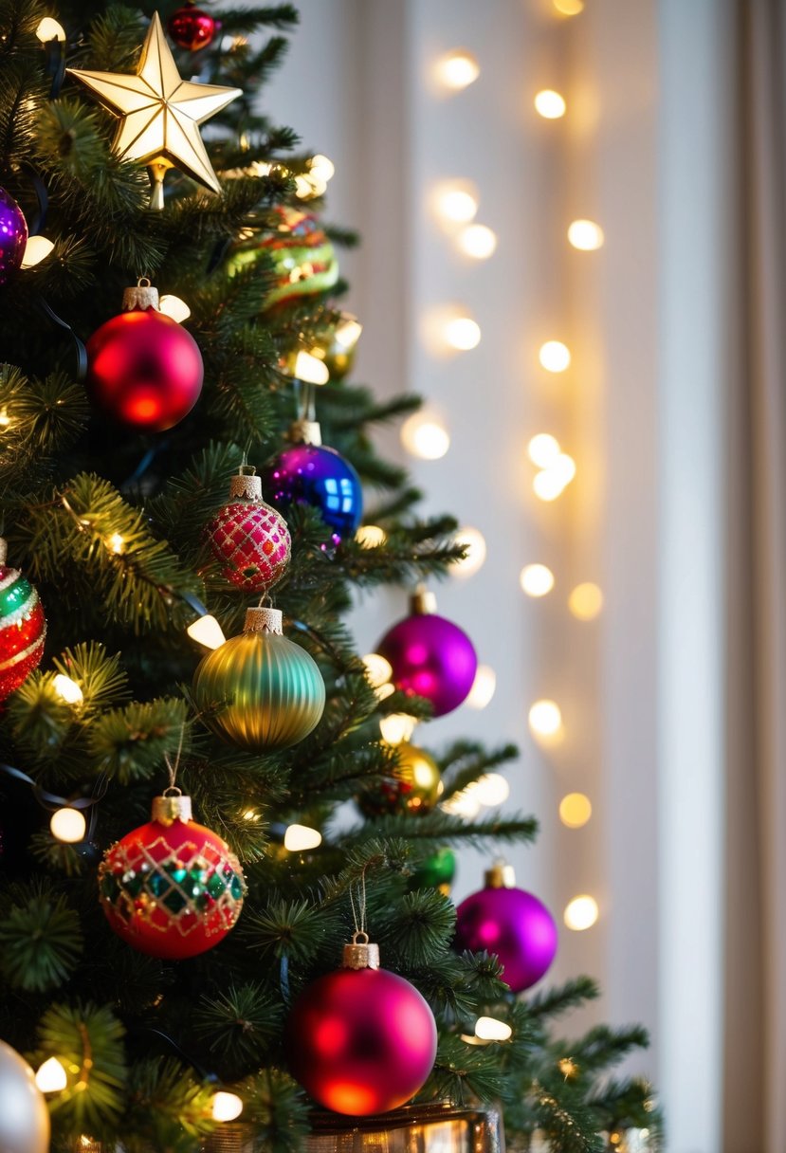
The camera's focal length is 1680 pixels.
> What's the camera's distance to the purple ball ornament near (508, 928)? [millimetres]
It's 1024mm away.
> I'd like the distance from the camera to the green ribbed ornament near (260, 686). [millimetres]
The camera is 824mm from the green ribbed ornament near (260, 686).
> Which is further off, the blue glittered ornament near (319, 484) or the red beaded ornament near (171, 885)?
The blue glittered ornament is the more distant one.
> Let me know the depth of the gold star tree topper. [millimetres]
Approximately 894mm.
